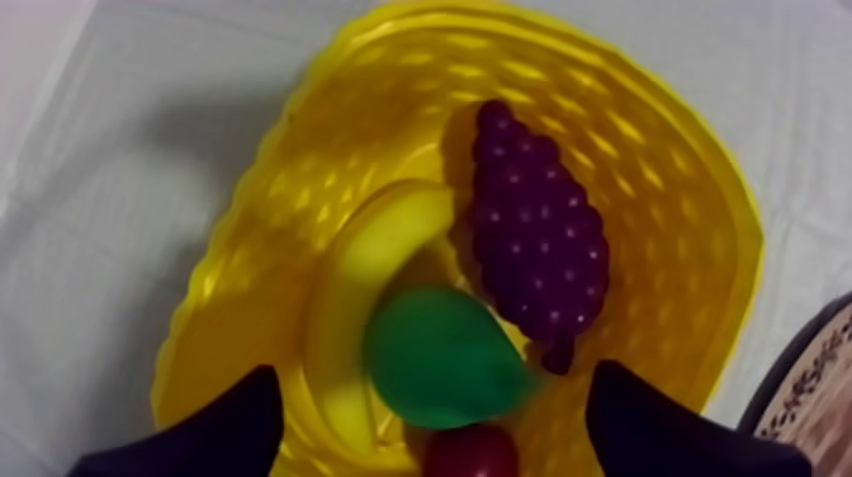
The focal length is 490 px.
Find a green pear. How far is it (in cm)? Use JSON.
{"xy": [438, 358], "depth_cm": 20.2}
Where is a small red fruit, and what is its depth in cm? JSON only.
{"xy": [472, 452], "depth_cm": 22.0}
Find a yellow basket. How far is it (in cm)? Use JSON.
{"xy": [658, 165], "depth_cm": 19.8}
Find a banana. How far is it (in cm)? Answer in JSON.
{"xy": [360, 273], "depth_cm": 23.2}
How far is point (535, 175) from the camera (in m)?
0.231
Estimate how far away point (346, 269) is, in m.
0.232
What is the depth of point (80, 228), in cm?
28.1
